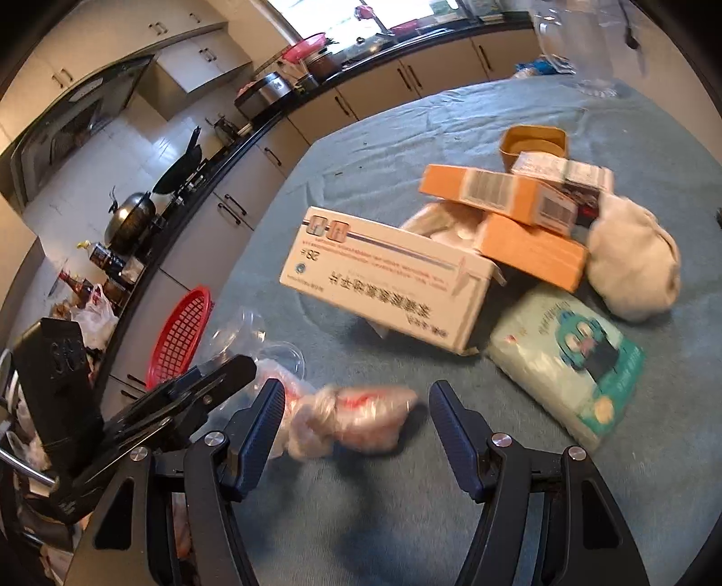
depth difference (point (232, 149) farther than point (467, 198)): 108.8cm
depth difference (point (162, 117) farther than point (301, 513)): 93.5cm
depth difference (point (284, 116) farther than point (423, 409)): 111.0cm
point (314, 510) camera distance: 13.5cm
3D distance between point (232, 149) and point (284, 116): 35.0cm
